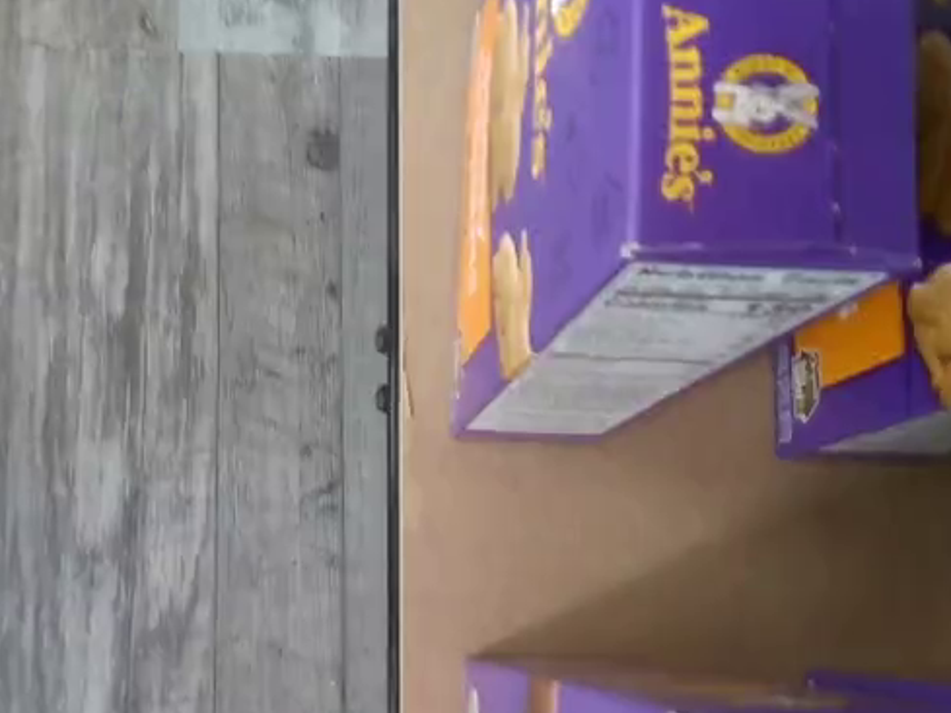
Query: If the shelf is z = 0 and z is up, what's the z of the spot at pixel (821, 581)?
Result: 0 inches
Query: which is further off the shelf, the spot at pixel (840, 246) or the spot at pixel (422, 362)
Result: The spot at pixel (840, 246)
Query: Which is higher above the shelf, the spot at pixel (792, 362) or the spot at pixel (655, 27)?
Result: The spot at pixel (655, 27)
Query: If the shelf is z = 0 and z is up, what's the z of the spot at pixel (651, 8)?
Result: 8 inches
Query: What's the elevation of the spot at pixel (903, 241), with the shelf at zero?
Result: 8 inches
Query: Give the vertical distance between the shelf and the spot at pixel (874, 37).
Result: 8 inches
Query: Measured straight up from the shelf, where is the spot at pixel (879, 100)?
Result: 8 inches
